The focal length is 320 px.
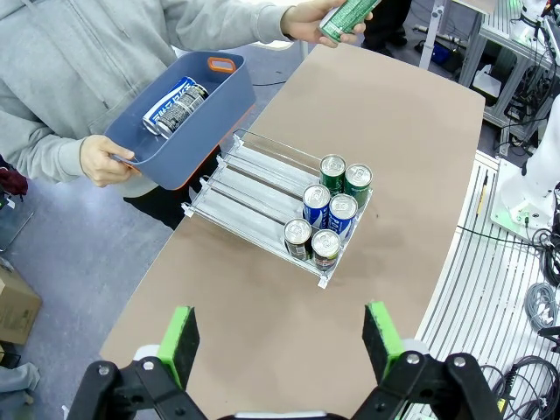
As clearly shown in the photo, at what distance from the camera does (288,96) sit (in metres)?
0.883

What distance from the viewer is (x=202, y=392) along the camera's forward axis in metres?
0.573

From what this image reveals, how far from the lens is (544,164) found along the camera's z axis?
0.590m

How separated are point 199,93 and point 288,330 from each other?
50.7cm

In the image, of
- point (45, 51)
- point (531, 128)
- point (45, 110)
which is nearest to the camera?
point (45, 51)

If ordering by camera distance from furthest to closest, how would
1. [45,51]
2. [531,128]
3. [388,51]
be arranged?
[388,51], [531,128], [45,51]

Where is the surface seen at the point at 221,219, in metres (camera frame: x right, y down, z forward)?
(-0.140, 0.016, 0.729)

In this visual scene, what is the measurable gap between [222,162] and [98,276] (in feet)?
4.525

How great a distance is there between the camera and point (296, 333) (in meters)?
0.611

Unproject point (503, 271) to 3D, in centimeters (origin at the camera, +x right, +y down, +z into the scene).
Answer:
(62.9, 16.8, 72.8)

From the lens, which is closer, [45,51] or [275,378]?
[45,51]

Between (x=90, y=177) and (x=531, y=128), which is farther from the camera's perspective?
(x=531, y=128)

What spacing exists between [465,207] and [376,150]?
340 millimetres

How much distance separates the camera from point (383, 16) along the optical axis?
5.971 feet

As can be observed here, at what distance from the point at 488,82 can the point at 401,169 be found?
1564mm

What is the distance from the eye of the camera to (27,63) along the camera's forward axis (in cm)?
38.5

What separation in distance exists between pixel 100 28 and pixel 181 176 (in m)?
0.338

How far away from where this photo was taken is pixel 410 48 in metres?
2.201

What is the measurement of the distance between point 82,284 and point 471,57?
2668mm

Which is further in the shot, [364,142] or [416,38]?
[416,38]

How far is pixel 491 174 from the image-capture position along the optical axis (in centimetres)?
86.5

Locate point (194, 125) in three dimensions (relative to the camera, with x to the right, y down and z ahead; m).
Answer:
(-0.145, -0.145, 0.499)

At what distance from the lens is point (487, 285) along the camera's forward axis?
0.720 m
